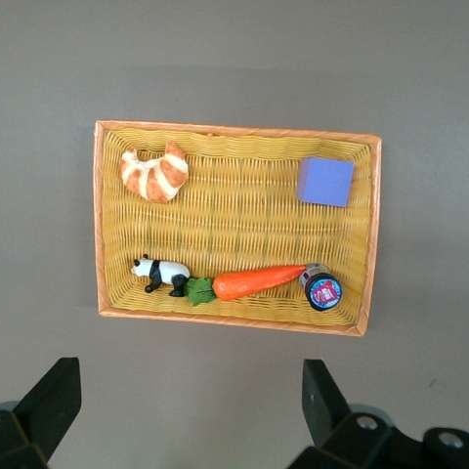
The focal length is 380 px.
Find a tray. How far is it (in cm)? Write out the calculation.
Position in the image: (109, 225)
Opposite edges: (94, 218), (377, 235)
Span in the image = √((377 − 94)² + (235 − 218)²) = 284 px
True span ≈ 39.8 cm
Depth = focal length × true span / span in the image = 380 × 39.8 / 284 = 53.3 cm
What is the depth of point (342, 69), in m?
0.554
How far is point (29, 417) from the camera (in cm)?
11.3
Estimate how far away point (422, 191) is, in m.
0.570
